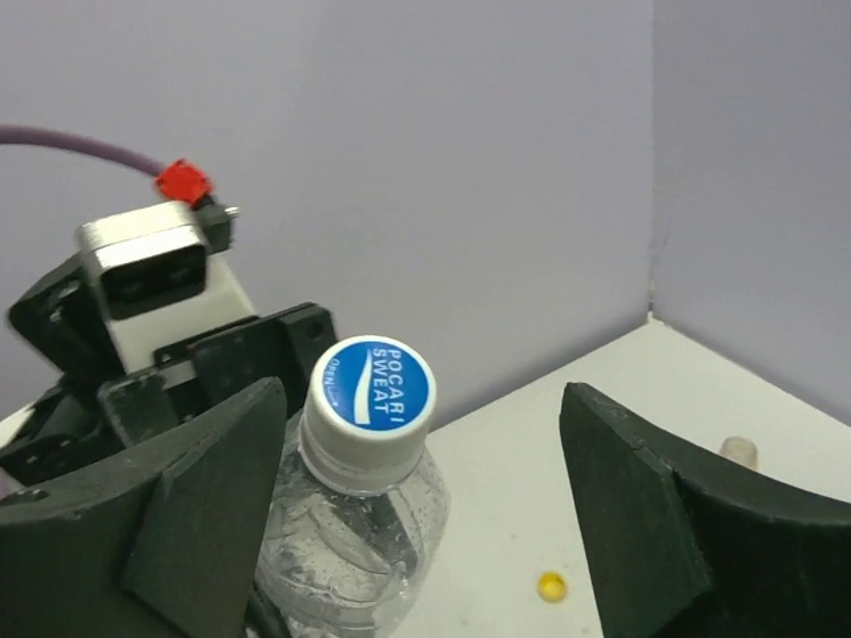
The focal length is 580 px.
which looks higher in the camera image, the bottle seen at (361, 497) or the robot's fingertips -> the robot's fingertips
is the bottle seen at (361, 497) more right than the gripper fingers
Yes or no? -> no
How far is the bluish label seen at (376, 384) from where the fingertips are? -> around 2.0 centimetres
